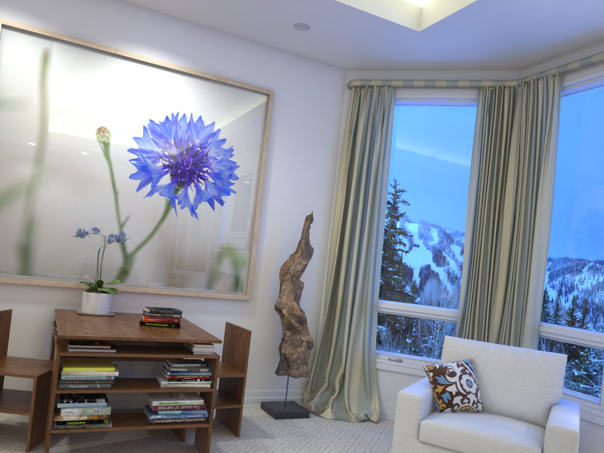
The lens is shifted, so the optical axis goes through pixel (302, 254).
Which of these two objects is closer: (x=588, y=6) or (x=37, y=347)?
(x=588, y=6)

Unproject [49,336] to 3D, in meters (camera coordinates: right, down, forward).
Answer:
(-1.49, 0.48, 3.08)

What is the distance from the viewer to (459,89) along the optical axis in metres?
3.66

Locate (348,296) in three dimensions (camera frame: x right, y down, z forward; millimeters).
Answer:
(331, 303, 3731)

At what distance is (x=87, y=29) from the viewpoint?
3.11 m

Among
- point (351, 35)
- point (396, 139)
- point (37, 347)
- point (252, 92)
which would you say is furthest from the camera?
point (396, 139)

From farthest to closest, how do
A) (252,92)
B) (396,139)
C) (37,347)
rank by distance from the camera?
(396,139) → (252,92) → (37,347)

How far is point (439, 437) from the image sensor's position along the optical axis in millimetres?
2452

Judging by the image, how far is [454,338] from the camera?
9.72ft

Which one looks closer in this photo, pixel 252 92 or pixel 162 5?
pixel 162 5

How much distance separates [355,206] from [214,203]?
102cm

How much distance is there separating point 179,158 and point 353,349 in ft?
5.80

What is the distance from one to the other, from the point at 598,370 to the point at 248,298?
215 cm

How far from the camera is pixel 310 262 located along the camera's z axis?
3831 millimetres

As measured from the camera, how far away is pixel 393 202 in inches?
151

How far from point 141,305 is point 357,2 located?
87.8 inches

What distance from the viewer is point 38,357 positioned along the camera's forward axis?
3.06 m

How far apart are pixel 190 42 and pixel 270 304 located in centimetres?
182

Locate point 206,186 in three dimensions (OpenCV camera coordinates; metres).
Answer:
(-0.63, -0.45, 3.45)

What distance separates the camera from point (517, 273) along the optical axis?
3.35m

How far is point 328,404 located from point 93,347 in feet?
5.82

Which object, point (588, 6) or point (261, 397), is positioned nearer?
point (588, 6)

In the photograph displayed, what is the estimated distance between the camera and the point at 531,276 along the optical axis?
322cm
